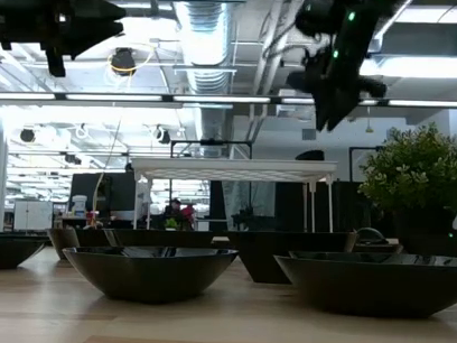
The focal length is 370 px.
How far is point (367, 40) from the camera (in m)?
0.58
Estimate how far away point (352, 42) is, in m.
0.58
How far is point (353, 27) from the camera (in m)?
0.57
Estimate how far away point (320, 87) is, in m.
0.59
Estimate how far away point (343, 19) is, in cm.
58.3
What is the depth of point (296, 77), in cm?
59.6
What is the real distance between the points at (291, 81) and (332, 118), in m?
0.12
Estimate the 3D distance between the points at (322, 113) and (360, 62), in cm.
10.0
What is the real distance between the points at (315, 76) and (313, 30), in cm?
10.7
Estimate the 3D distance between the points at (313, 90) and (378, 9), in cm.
14.6
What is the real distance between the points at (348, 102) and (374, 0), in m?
0.16
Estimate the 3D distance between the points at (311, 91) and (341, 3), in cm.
16.1
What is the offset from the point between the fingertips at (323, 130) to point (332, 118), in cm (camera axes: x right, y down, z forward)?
1.5, -2.2, -0.7
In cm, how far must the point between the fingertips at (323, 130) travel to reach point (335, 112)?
3.8
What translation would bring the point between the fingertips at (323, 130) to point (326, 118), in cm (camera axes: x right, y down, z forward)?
-0.5, -1.5, -3.5
